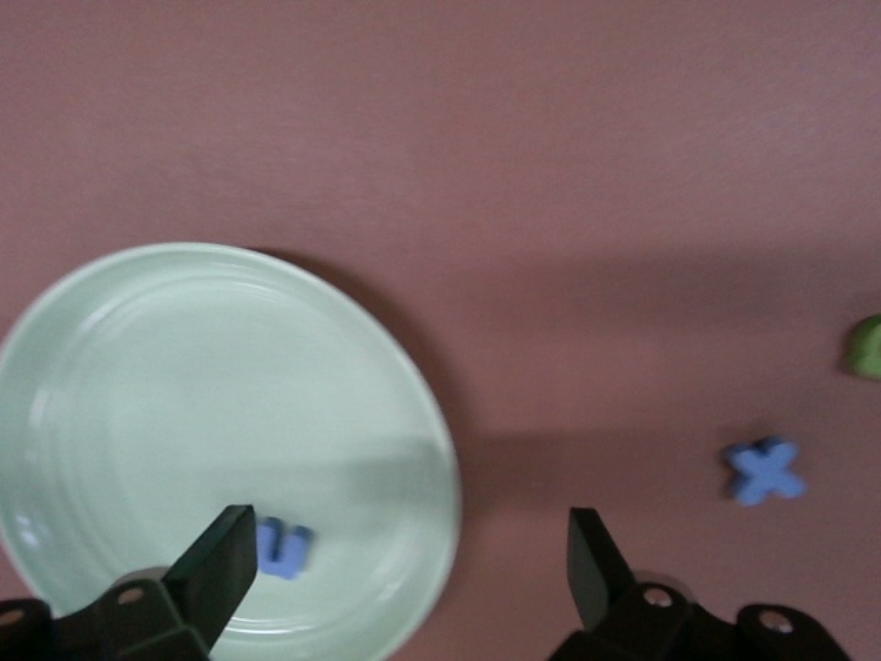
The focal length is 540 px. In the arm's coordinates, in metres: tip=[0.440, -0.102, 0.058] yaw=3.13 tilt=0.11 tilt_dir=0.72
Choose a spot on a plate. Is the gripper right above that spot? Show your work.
Plate: pixel (185, 379)
Going straight down, the gripper lands at: (429, 472)
Offset right in the picture ≈ -0.106 m
Offset up in the picture ≈ 0.035 m
Picture right, in the arm's axes = (cos(yaw), sin(yaw)) = (cos(3.13), sin(3.13)) = (-1.000, 0.012)
Picture up, in the arm's axes = (-sin(yaw), cos(yaw)) = (-0.012, -1.000)
Move = offset right * picture right + offset up * picture up = -0.106 * (-1.000, 0.012) + 0.035 * (-0.012, -1.000) = (0.106, -0.036) m
New position = tip + move = (0.440, -0.102) + (0.106, -0.036) = (0.546, -0.138) m
Length of the move = sqrt(0.106^2 + (-0.036)^2) = 0.112 m
Lined up (within 0.02 m)? 0.112 >= 0.02, so no
